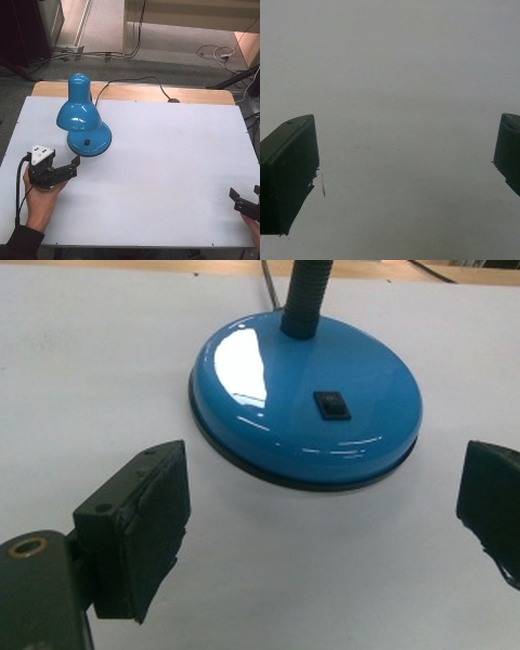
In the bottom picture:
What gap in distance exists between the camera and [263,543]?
0.513 feet

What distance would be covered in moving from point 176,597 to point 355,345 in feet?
0.594

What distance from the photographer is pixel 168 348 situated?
9.55 inches

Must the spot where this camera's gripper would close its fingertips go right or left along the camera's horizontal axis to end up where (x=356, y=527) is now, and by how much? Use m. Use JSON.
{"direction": "right", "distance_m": 0.028}

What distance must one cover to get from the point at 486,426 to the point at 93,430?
9.60 inches

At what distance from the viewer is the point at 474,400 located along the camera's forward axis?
24.7cm

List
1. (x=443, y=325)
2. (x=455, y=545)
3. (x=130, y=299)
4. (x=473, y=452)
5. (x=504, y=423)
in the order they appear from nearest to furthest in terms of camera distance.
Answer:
(x=473, y=452)
(x=455, y=545)
(x=504, y=423)
(x=130, y=299)
(x=443, y=325)

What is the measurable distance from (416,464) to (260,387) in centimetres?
10.0

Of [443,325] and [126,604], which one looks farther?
[443,325]

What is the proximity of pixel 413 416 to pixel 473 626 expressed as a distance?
107mm

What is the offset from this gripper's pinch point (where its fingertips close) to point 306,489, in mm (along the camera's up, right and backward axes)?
(-10, 5, -64)

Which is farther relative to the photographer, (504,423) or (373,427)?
(504,423)

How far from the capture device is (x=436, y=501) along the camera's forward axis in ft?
0.596

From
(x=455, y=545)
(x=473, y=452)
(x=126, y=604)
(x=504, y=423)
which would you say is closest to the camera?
(x=126, y=604)

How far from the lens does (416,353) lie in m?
0.279

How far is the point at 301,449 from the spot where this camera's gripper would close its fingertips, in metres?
0.057

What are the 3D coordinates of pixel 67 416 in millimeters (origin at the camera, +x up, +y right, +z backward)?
(20, -101, -193)

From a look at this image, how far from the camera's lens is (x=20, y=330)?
0.237 metres

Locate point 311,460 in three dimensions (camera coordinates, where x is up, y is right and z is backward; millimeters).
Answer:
(-3, 25, -169)

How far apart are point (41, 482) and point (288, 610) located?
0.403 ft

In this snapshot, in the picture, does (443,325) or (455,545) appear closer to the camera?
(455,545)

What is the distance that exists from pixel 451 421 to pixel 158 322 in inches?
8.56

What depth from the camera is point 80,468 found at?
173mm

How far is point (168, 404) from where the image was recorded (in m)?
0.208

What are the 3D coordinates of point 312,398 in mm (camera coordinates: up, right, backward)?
(30, 29, -187)

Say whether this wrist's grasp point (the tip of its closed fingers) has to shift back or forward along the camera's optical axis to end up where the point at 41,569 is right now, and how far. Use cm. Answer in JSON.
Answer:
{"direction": "back", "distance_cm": 5.4}

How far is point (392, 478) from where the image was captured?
18.9cm
